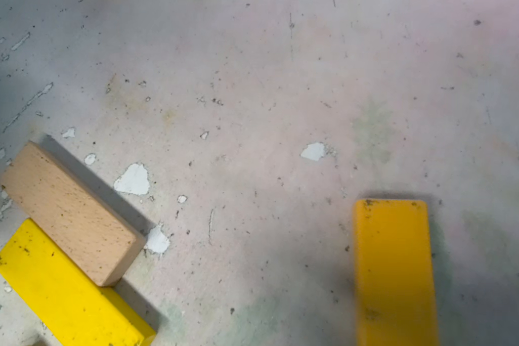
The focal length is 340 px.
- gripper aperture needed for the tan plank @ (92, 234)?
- 0.031 meters.
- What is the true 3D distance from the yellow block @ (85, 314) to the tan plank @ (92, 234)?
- 0.036 meters.
